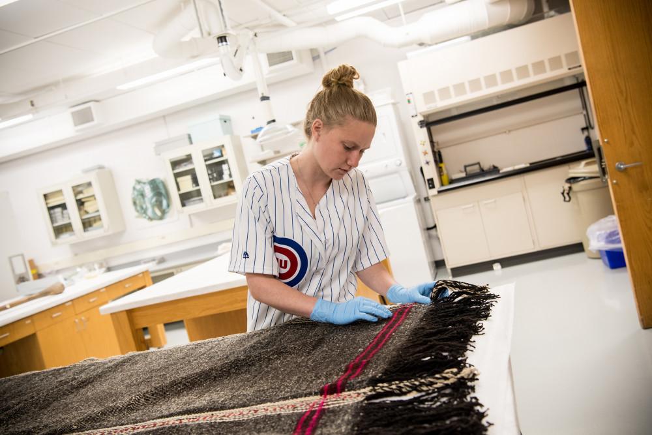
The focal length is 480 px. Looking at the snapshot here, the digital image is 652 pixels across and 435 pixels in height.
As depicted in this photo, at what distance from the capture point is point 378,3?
462 cm

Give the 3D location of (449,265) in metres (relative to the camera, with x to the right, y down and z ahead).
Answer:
(1.35, 0.53, 5.24)

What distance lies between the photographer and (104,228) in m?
6.54

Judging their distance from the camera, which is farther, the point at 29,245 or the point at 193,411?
the point at 29,245

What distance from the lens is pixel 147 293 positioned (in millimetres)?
2875

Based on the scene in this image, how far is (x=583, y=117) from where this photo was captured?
17.3ft

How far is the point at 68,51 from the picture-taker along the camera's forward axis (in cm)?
473

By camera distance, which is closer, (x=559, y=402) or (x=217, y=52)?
(x=559, y=402)

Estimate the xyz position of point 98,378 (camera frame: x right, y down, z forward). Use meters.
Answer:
(-0.62, 0.44, 1.31)

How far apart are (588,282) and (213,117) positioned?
4.51 meters

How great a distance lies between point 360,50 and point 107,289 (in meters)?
3.90

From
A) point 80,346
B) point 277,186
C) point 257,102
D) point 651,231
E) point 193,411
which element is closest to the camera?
point 193,411

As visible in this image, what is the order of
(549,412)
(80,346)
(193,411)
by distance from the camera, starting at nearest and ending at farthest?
(193,411) → (549,412) → (80,346)

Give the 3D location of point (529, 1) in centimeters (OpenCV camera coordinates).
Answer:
(199, -212, 471)

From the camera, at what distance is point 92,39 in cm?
454

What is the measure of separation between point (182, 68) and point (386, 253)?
4.67 metres

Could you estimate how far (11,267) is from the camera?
5.02m

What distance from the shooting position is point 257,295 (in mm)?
1476

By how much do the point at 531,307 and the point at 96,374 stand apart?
3.32m

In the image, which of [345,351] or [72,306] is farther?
[72,306]

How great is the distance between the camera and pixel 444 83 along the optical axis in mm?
5027

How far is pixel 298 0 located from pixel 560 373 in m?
3.81

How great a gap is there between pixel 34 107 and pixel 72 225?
175cm
